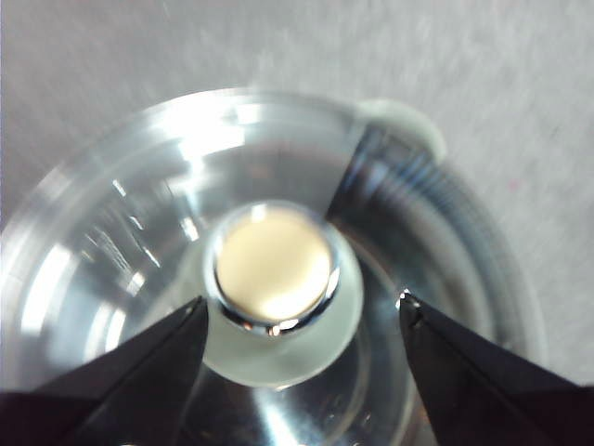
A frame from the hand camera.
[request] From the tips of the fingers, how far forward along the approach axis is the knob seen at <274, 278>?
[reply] I'd say 1.1 centimetres.
